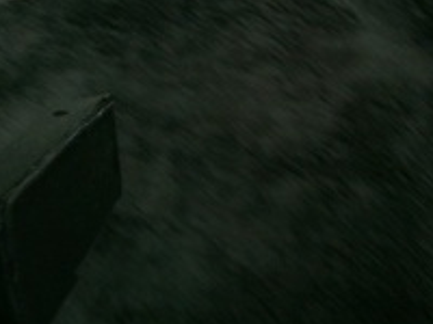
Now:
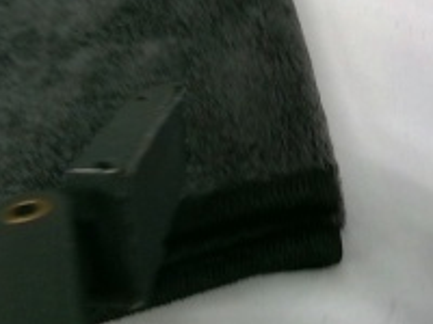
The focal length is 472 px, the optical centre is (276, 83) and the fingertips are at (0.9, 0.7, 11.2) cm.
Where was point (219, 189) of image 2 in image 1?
out of view
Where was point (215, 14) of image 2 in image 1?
out of view
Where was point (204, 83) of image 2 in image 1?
[431, 257]
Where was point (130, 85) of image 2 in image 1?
[349, 241]
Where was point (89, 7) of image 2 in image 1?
[296, 121]
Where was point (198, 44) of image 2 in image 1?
[423, 203]
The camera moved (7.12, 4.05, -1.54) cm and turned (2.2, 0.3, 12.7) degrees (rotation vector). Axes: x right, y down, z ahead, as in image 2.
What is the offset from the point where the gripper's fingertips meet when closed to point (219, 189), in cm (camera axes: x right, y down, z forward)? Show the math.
Same point in image 1: out of view, so can't triangulate
Estimated depth ~ 9.7 cm
Right of the camera = (x - centre x) * depth / focal length = (219 - 276) * 9.7 / 472 = -1.2 cm
Down from the camera = (y - centre y) * depth / focal length = (189 - 83) * 9.7 / 472 = 2.2 cm
Offset = (right, down, depth) - fingertips = (-1.2, 2.2, 9.7) - (0.9, 0.7, 11.2) = (-2.1, 1.5, -1.5) cm
Is that point where the fingertips would close? maybe
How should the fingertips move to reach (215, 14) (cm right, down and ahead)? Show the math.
Same point in image 1: out of view, so can't triangulate
Estimated depth ~ 14.2 cm
Right of the camera = (x - centre x) * depth / focal length = (215 - 276) * 14.2 / 472 = -1.8 cm
Down from the camera = (y - centre y) * depth / focal length = (14 - 83) * 14.2 / 472 = -2.1 cm
Offset = (right, down, depth) - fingertips = (-1.8, -2.1, 14.2) - (0.9, 0.7, 11.2) = (-2.7, -2.8, 3.0) cm
Is that point where the fingertips would close? no
